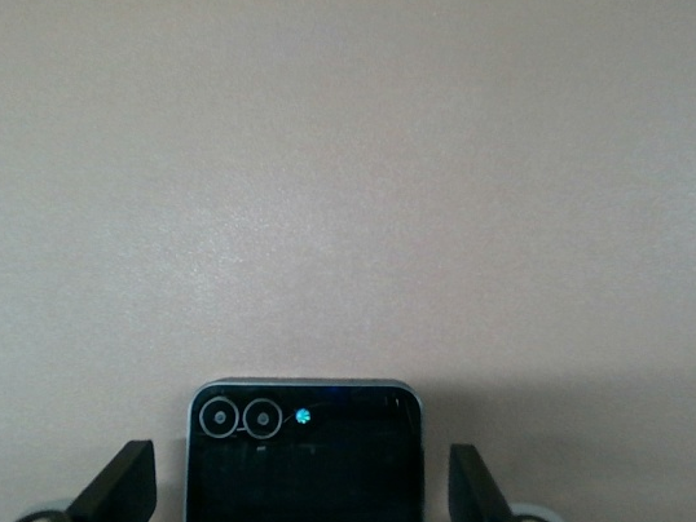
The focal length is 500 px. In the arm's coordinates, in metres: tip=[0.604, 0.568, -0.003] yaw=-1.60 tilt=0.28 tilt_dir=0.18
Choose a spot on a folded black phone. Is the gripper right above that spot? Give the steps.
Folded black phone: pixel (304, 481)
Going straight down, the gripper lands at: (306, 456)
Offset right in the picture ≈ 0.000 m
Offset up in the picture ≈ -0.006 m
Picture right, in the arm's axes = (cos(yaw), sin(yaw)) = (cos(-1.60), sin(-1.60)) = (-0.029, -1.000)
Picture up, in the arm's axes = (-sin(yaw), cos(yaw)) = (1.000, -0.029)
Move = offset right × picture right + offset up × picture up = 0.000 × (-0.029, -1.000) + (-0.006) × (1.000, -0.029) = (-0.006, 0.000) m
New position = tip + move = (0.604, 0.568) + (-0.006, 0.000) = (0.598, 0.568) m
Length of the move = √((-0.006)² + 0.000²) = 0.006 m
Lined up (within 0.02 m)? 0.006 < 0.02, so yes
